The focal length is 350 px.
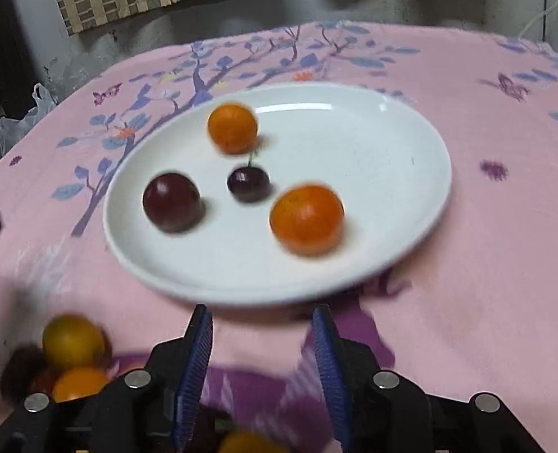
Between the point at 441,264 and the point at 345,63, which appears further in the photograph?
the point at 345,63

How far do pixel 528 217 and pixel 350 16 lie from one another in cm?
92.5

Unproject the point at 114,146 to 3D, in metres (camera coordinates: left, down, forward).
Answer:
(0.197, -0.096, 0.374)

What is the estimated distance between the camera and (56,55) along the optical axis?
3.893ft

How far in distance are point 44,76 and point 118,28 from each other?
0.576m

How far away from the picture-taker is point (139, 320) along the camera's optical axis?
0.195 meters

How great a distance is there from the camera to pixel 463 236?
20.0cm

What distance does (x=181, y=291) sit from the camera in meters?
0.167

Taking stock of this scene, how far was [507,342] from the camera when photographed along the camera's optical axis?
0.476 feet

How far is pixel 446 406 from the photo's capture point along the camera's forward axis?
71 millimetres

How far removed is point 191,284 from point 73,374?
0.294 feet

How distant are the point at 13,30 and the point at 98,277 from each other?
5.331 feet

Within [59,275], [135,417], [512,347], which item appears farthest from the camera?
[59,275]

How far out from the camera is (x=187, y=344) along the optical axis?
0.299 ft

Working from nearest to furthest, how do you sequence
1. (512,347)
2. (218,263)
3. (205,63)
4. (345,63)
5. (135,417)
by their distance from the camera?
(135,417) < (512,347) < (218,263) < (345,63) < (205,63)

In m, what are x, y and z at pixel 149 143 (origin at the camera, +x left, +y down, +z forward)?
(0.119, -0.077, 0.299)

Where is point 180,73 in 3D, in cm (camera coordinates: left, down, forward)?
(15.5, -24.4, 49.7)

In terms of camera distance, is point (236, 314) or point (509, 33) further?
point (509, 33)

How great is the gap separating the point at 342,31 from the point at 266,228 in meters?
0.432

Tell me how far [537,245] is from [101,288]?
0.298 meters

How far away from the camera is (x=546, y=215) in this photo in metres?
0.193

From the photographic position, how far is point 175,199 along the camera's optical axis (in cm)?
22.3

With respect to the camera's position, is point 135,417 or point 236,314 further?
point 236,314
